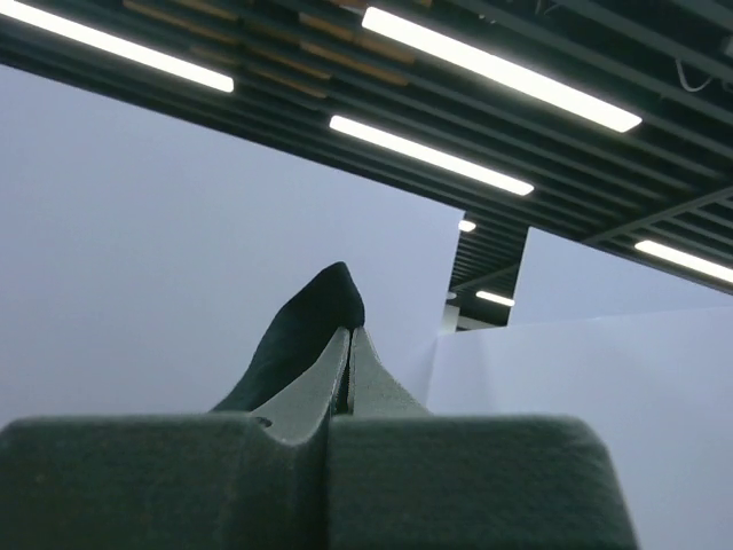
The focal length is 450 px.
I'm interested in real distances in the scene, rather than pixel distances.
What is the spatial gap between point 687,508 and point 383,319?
0.572m

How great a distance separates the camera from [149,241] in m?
0.806

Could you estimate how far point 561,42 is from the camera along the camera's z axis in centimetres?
164.4

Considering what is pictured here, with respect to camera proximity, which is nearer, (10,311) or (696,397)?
(696,397)

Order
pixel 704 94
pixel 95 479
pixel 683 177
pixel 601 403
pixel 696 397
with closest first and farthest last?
1. pixel 95 479
2. pixel 696 397
3. pixel 601 403
4. pixel 704 94
5. pixel 683 177

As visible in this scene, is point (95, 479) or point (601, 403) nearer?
point (95, 479)

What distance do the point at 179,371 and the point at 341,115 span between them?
1741mm

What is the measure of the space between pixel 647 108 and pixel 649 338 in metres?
1.800

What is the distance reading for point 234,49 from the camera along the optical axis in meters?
2.020

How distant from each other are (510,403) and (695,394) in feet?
0.882

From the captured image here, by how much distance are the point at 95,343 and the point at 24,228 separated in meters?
0.229

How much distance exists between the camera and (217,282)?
2.703ft

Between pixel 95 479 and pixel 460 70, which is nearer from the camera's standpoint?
pixel 95 479

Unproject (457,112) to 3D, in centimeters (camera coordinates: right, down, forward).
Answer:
(41.7, -77.8, 212.3)

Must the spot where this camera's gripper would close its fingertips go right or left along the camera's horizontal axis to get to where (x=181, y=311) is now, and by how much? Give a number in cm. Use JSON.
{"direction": "left", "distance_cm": 32.9}

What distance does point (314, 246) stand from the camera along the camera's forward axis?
0.871 meters

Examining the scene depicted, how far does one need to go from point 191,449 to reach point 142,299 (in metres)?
0.852

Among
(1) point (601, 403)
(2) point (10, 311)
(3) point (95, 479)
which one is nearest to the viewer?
(3) point (95, 479)

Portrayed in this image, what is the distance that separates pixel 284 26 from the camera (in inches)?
71.99

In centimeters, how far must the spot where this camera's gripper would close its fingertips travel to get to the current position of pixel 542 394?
51.9

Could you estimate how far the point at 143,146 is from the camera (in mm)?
820

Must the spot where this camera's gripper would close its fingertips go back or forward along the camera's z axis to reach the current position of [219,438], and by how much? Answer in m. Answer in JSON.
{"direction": "back", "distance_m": 0.116}

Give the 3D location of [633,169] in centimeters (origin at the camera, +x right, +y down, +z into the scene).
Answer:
(129.3, -53.4, 218.8)

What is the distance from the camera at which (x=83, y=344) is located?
764mm

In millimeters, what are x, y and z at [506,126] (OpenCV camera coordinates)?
(664, -730, 2169)

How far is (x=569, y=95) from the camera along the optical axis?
5.961ft

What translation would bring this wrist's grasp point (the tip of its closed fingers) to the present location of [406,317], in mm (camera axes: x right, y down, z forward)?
(79, 59, 747)
